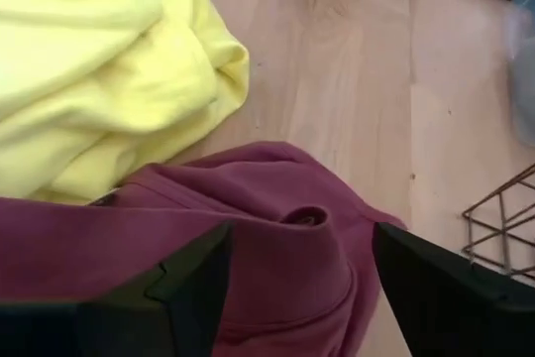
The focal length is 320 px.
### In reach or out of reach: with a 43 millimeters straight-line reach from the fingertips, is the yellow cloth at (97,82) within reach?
no

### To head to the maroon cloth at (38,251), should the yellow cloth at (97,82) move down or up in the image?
down

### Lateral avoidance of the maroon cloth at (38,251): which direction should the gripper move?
right

